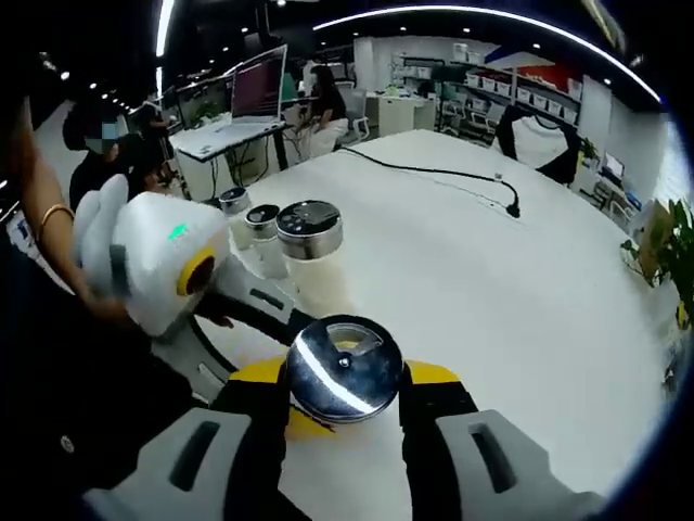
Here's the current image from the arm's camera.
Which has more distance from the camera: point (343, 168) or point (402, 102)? Point (402, 102)
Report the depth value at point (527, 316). 8.8 inches
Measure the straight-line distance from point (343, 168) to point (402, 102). 122.0 inches
